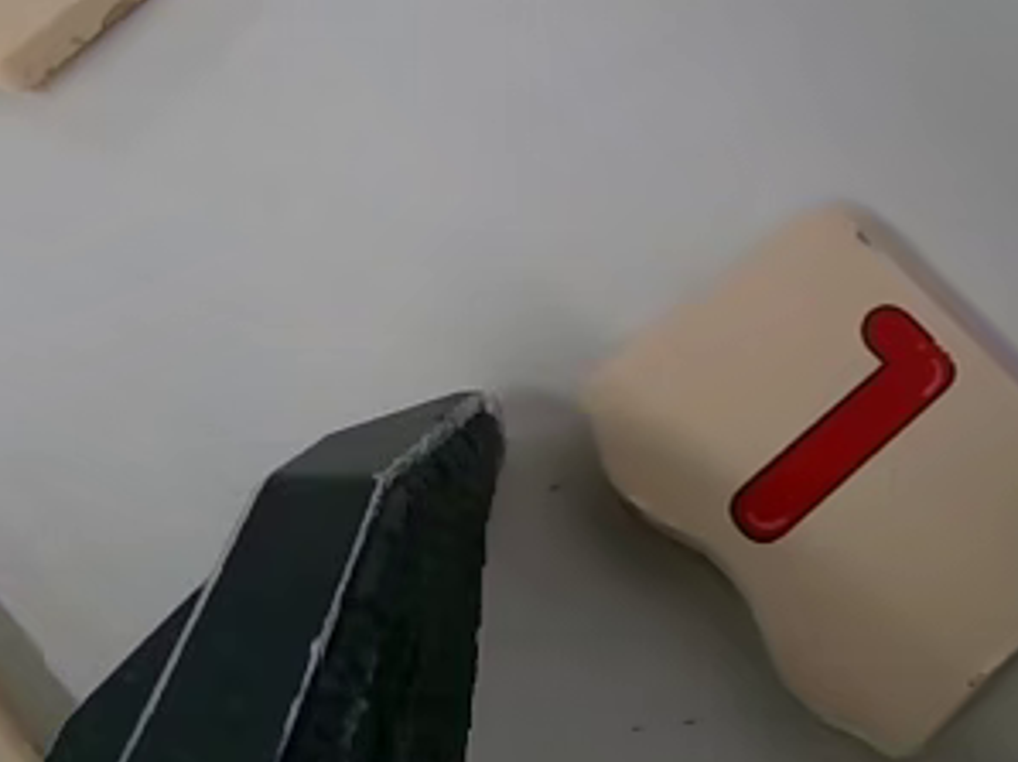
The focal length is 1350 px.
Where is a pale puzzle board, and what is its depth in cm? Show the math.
Location: (811, 425)
Edge pixels: (684, 304), (1017, 648)
Size in the image = sqrt((1017 - 684)**2 + (648 - 304)**2) = 479 px
Real size ~ 3.6 cm
Distance = focal length * real size / size in the image = 1350 * 3.6 / 479 = 10.1 cm
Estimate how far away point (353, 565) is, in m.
0.072
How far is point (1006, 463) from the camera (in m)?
0.101
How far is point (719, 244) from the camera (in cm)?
11.4
